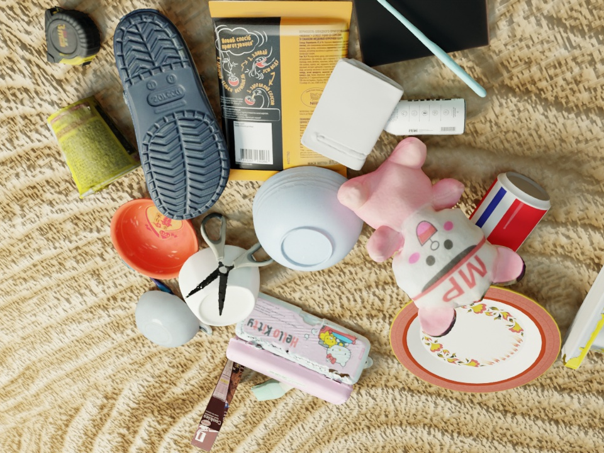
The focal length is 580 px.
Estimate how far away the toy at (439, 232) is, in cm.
67.7
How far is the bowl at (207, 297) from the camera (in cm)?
81.1
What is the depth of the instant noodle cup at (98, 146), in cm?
75.0
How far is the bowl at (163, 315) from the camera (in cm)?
89.8
